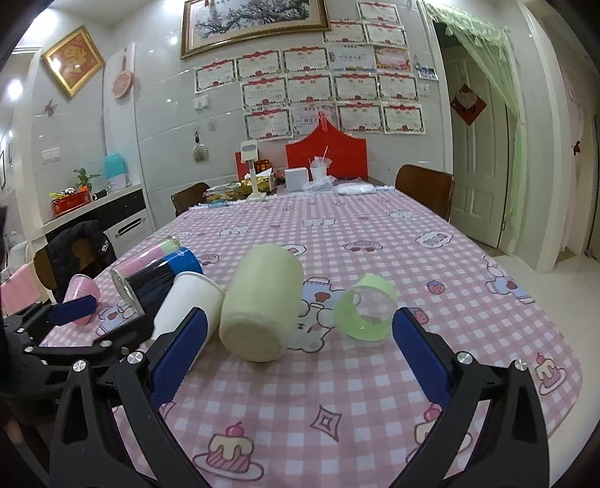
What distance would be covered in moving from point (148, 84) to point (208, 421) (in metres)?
1.840

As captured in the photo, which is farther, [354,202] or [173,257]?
[354,202]

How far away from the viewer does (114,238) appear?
3.526ft

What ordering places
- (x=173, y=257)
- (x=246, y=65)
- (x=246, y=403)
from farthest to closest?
(x=246, y=65)
(x=173, y=257)
(x=246, y=403)

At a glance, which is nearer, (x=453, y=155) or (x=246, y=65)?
(x=246, y=65)

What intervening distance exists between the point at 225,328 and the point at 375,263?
9.80 inches

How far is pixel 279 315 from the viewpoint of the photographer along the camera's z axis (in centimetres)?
18.2

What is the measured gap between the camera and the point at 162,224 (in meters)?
1.477

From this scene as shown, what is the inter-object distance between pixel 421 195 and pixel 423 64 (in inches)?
39.53

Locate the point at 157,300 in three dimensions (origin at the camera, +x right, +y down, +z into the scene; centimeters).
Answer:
(-18.1, 7.0, 25.3)

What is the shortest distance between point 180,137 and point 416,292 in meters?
1.531

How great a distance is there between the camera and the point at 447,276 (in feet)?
0.922

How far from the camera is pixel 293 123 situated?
1.201m

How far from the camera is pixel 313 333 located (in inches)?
9.00

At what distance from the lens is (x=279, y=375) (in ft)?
0.599

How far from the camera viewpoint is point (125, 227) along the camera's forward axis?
1180 mm

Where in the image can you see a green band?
(366, 308)

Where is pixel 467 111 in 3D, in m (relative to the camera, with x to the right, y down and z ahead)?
(1.578, -1.255, 1.468)
